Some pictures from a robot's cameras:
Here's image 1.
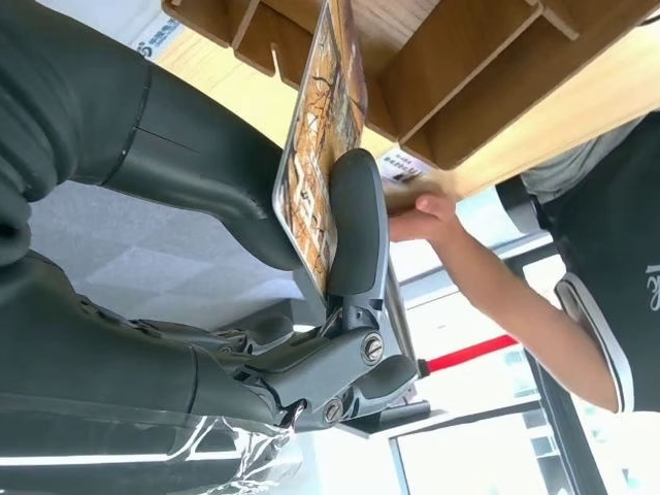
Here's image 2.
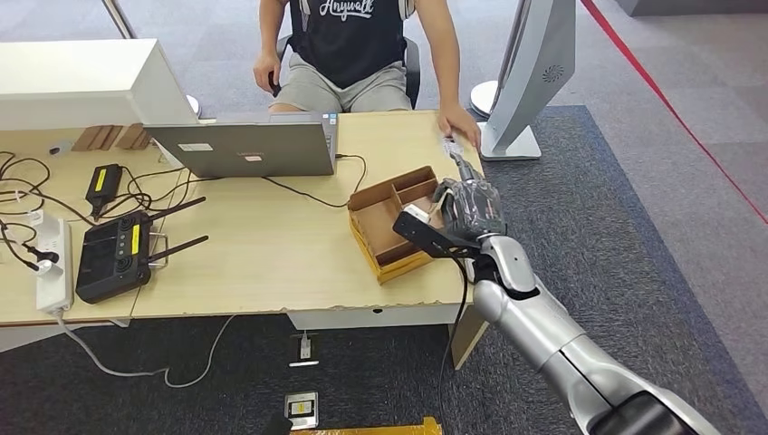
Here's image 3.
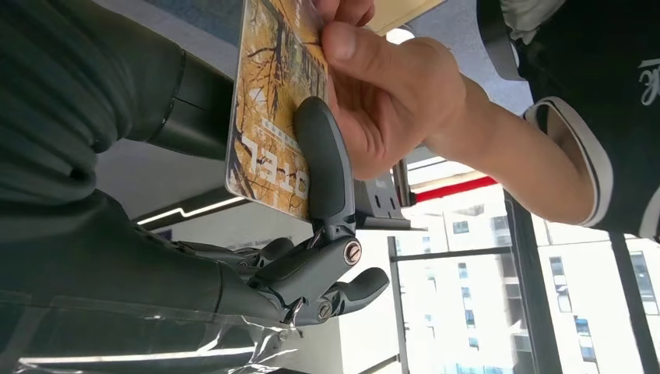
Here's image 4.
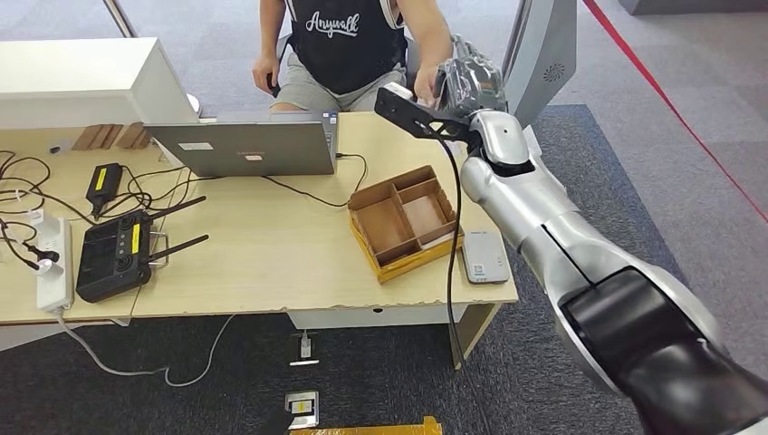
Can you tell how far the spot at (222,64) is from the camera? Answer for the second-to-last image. 70 inches
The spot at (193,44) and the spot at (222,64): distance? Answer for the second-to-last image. 7 inches
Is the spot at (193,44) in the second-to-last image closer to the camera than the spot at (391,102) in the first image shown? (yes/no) No
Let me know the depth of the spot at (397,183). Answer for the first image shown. 21 inches
